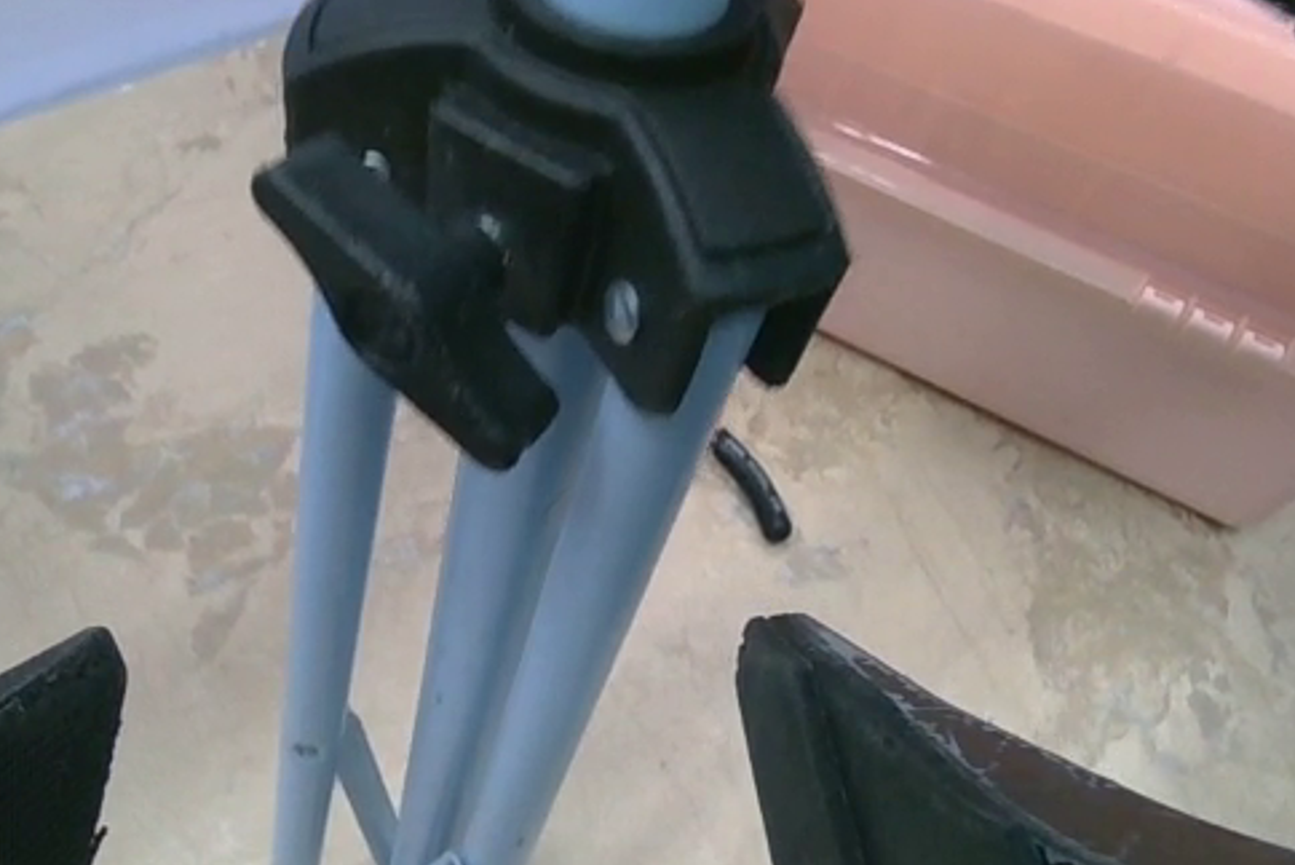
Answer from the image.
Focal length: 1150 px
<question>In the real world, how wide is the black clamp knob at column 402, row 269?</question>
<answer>0.019 meters</answer>
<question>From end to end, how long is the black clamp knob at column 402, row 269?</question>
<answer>0.043 meters</answer>
